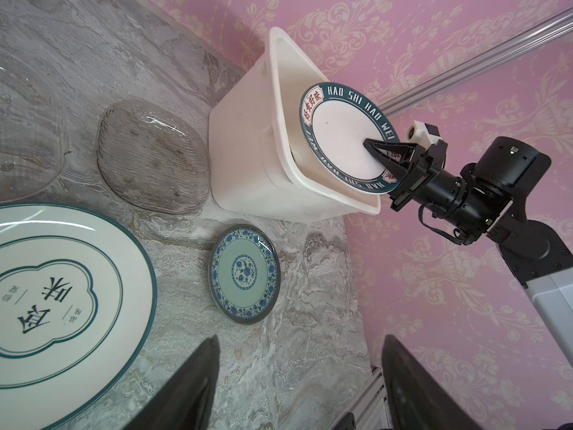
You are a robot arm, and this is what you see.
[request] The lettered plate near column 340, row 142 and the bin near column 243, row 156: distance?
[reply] 141 mm
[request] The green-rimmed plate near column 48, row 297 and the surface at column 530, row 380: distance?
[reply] 864 mm
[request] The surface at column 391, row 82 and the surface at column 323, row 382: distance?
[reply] 736 mm
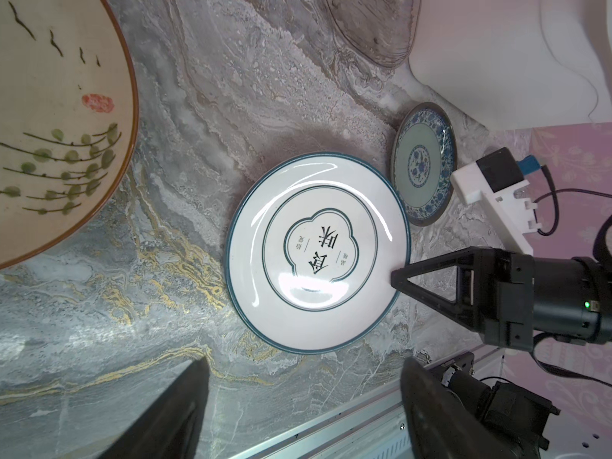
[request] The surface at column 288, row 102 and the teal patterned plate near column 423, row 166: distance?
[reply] 226 mm
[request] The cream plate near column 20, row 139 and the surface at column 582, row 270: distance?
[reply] 385 mm
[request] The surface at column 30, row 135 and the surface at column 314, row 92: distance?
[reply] 209 mm
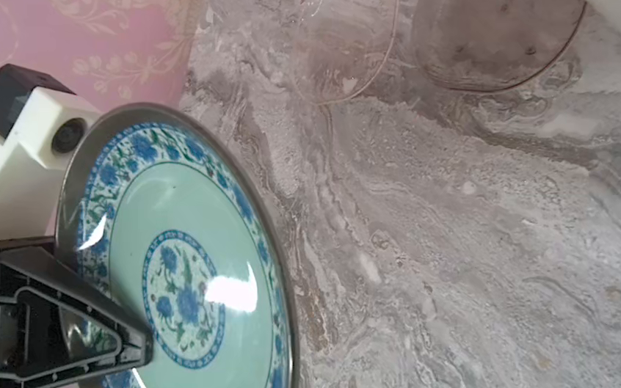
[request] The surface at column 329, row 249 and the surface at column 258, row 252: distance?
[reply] 328 mm
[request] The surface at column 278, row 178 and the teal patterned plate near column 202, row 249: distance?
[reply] 382 mm
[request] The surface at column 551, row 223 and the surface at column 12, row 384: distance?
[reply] 332 mm
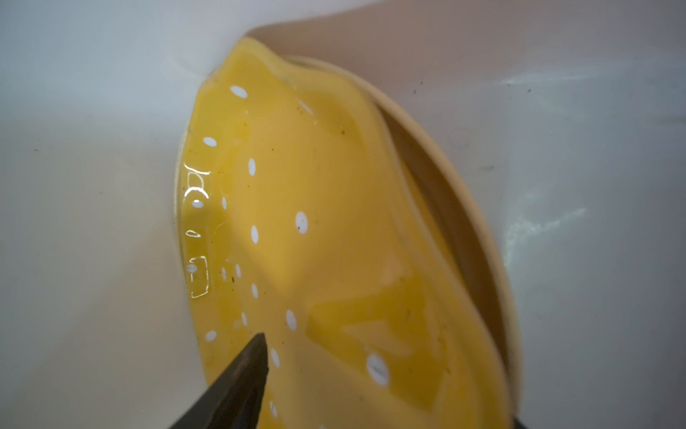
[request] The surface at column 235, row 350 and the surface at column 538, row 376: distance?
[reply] 169 mm
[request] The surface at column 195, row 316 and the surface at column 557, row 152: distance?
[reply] 221 mm
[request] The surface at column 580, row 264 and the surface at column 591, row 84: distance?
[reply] 69 mm
